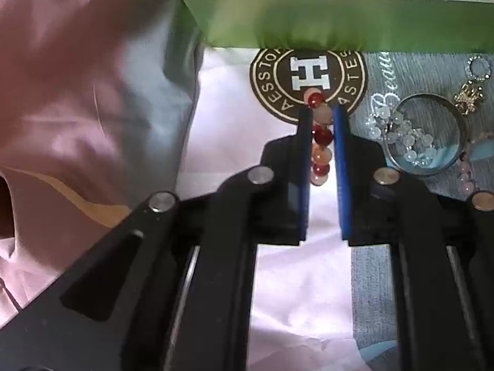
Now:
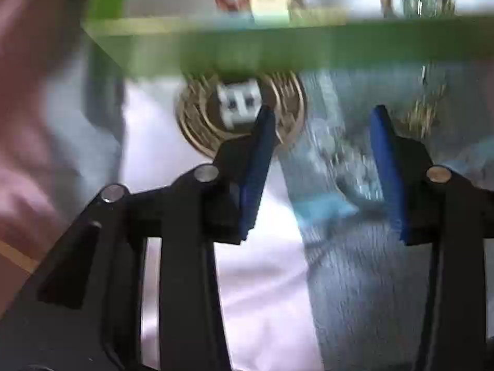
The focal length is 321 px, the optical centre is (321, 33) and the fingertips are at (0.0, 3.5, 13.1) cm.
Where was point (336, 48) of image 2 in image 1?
[395, 30]
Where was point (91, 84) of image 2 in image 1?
[172, 44]
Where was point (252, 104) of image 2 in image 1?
[319, 74]
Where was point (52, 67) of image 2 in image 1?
[135, 27]
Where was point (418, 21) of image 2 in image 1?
[467, 14]
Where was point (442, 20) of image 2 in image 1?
[488, 15]
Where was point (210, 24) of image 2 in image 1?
[287, 0]
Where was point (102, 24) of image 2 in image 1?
out of view
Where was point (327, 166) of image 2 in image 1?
[381, 132]
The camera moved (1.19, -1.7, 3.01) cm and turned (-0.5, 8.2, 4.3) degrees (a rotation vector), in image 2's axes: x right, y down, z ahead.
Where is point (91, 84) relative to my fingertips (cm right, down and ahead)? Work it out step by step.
Match in image 1: (172, 44)
Lens distortion: too large to triangulate
Depth ~ 16.6 cm
Right of the camera ~ -14.8 cm
Down from the camera ~ 3.2 cm
Offset = (right, down, depth) - fingertips = (-14.8, 3.2, 16.6) - (0.0, 3.5, 13.1) = (-14.8, -0.3, 3.5) cm
Between the fingers? no
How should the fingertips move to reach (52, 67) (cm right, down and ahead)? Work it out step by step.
Match in image 1: (135, 27)
Lens distortion: too large to triangulate
Depth ~ 15.0 cm
Right of the camera ~ -17.2 cm
Down from the camera ~ 2.1 cm
Offset = (right, down, depth) - fingertips = (-17.2, 2.1, 15.0) - (0.0, 3.5, 13.1) = (-17.2, -1.4, 1.9) cm
Between the fingers? no
